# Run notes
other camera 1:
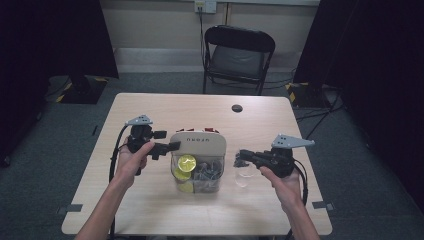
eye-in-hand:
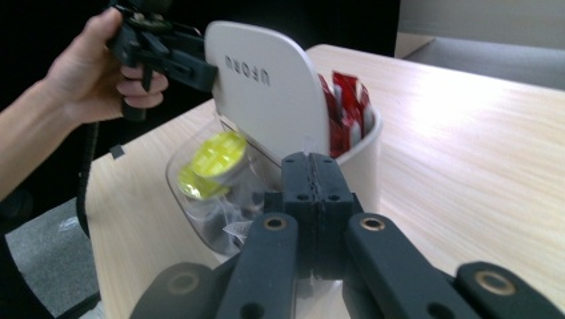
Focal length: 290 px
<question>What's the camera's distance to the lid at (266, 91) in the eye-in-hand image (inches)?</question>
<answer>about 7.6 inches</answer>
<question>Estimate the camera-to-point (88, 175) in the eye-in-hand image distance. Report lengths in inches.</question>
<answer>about 15.4 inches</answer>
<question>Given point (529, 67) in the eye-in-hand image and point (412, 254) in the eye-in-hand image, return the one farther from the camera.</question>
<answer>point (529, 67) in the eye-in-hand image</answer>
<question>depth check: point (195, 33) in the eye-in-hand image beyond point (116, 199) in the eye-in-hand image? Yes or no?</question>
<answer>no</answer>
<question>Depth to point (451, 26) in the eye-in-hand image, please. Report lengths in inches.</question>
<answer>about 56.3 inches</answer>
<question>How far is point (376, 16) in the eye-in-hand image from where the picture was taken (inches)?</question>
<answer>about 55.3 inches</answer>
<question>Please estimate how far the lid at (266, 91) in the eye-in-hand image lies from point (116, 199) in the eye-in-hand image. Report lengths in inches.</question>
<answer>about 13.9 inches</answer>
